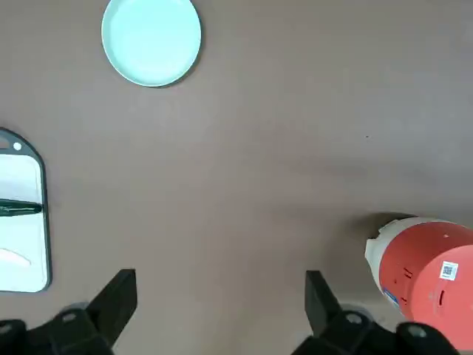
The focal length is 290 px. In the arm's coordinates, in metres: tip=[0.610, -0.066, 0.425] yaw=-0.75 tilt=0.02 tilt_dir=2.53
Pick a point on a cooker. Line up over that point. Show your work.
Cooker: at (422, 270)
Where the gripper would land: (240, 179)
Offset right in the image: about 0.266 m
Offset up in the image: about -0.113 m
Image right, in the arm's axes = (cos(yaw), sin(yaw)) = (cos(-0.75), sin(-0.75)) = (0.732, -0.682)
Image up, in the arm's axes = (-sin(yaw), cos(yaw)) = (0.682, 0.732)
Move = offset right * image right + offset up * image up = 0.266 * (0.732, -0.682) + (-0.113) * (0.682, 0.732) = (0.118, -0.264) m
Goal = tip + move = (0.610, -0.066) + (0.118, -0.264) = (0.728, -0.330) m
Length of the move = sqrt(0.118^2 + (-0.264)^2) = 0.289 m
Lined up to begin with (within 0.02 m)? 0.289 >= 0.02, so no
